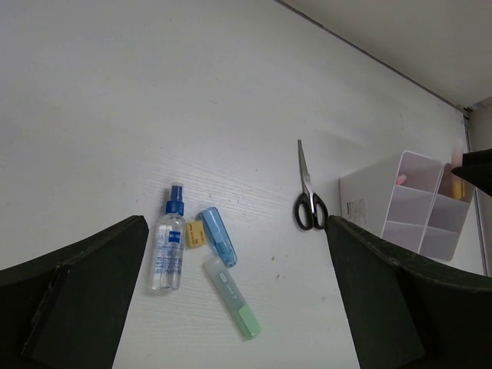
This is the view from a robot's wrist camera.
Looking at the bottle located at <170, 230>, how wide is it? Answer: 33 millimetres.
Let me know the length of the bottle located at <170, 230>. Answer: 128 millimetres.
How far away does the blue cap located at <174, 205> sit from the point where this was shot? Answer: 372 millimetres.
